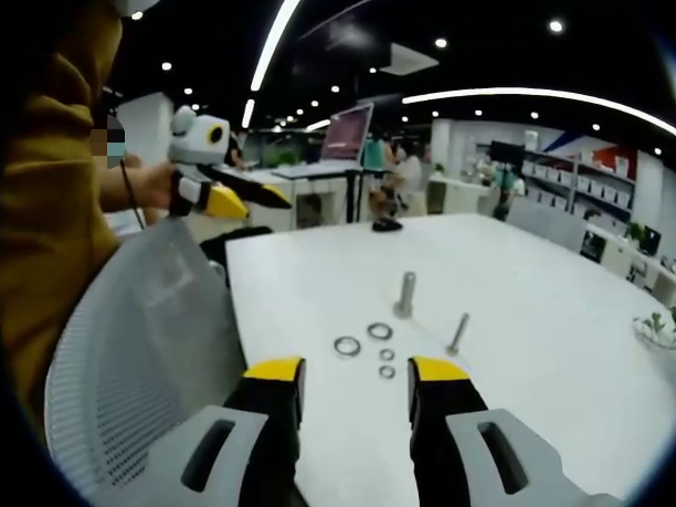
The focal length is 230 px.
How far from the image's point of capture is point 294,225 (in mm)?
2282

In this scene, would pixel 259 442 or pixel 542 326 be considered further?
pixel 542 326

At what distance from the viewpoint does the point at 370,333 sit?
0.294 metres

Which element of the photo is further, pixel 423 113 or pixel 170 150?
pixel 423 113

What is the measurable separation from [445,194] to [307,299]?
10.783 feet

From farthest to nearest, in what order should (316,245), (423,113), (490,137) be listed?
(423,113) → (490,137) → (316,245)

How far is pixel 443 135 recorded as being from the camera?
4.429 m

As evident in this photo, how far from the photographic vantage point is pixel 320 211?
2.641 meters

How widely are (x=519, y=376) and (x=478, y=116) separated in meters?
5.555

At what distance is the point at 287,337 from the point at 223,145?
269 mm

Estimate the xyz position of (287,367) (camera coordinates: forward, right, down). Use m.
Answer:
(0.093, -0.022, 0.050)

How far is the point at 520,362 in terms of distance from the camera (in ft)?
0.701

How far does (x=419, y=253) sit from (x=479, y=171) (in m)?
3.857

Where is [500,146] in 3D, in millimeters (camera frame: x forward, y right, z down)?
(2751, 2549, -1712)

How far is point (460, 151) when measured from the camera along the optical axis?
14.376 feet

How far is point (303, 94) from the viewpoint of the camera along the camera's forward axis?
153.76 inches

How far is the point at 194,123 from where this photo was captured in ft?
0.712

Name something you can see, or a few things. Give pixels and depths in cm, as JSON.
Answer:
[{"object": "large washers", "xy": [347, 346], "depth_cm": 27.1}]
